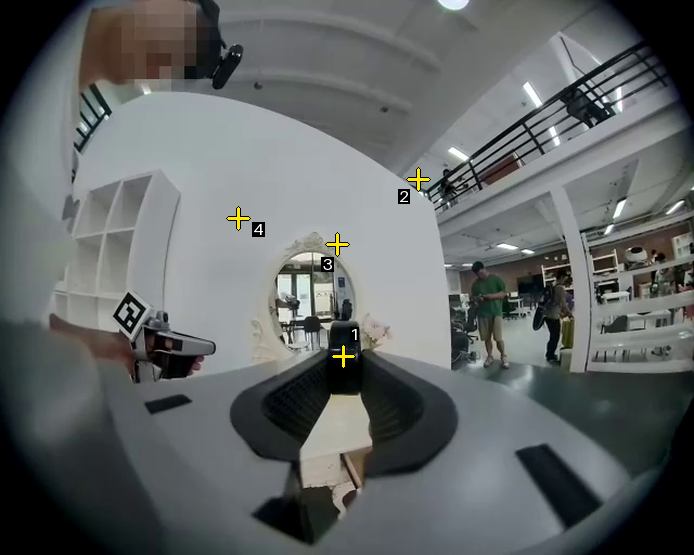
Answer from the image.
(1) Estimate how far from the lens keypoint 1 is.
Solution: About 0.095 m.
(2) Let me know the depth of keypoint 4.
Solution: 0.751 m.
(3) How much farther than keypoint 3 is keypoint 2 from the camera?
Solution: Depth difference is 3.862 m.
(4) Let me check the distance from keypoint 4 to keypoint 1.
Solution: roughly 0.943 m
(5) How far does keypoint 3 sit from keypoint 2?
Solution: Roughly 5.423 m in a straight line.
